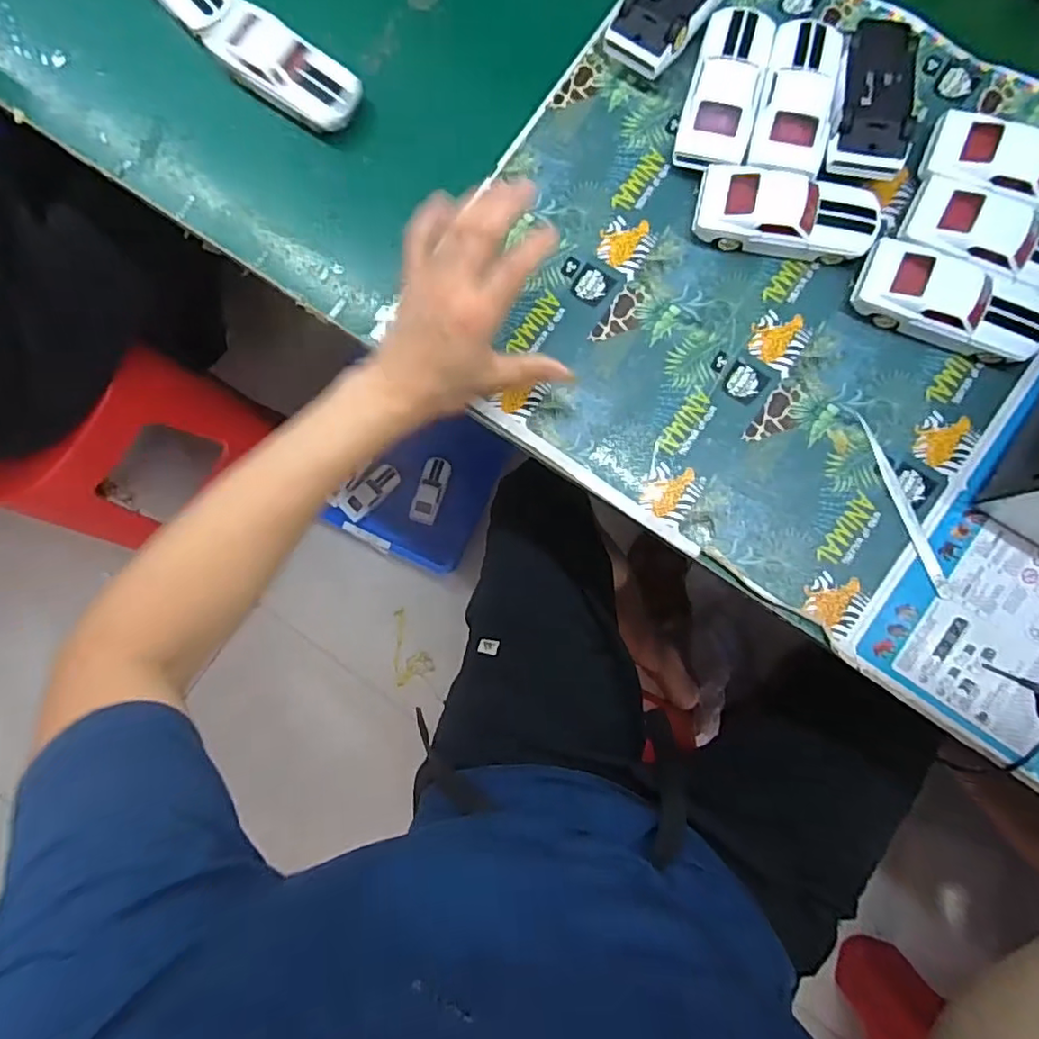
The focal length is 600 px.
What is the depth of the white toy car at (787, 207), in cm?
44.9
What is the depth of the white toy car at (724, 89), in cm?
46.4
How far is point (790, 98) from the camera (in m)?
0.44
